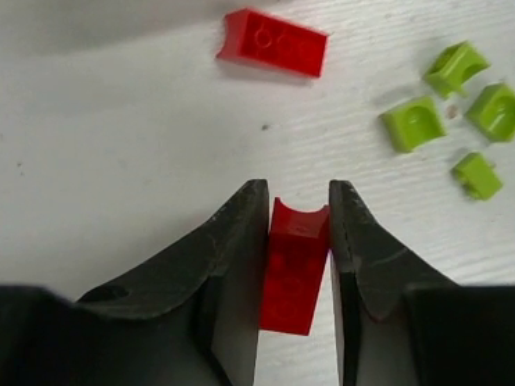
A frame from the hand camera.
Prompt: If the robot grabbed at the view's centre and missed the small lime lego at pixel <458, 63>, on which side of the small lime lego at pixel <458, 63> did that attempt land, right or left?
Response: Left.

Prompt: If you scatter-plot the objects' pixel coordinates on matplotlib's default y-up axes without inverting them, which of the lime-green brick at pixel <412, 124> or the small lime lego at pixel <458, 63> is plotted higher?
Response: The lime-green brick.

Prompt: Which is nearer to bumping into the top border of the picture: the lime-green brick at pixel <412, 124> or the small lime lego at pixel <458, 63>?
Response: The small lime lego.

